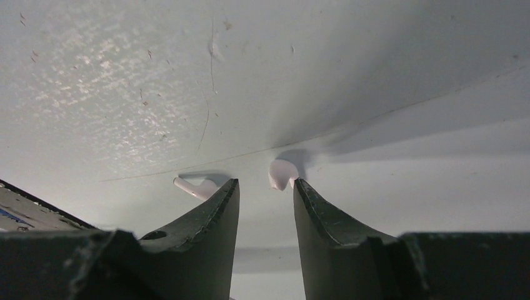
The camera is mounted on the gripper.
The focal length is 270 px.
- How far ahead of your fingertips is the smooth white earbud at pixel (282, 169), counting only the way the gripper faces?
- 1.1 cm.
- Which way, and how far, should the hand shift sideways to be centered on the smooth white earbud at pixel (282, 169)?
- Right: 0.9 cm.
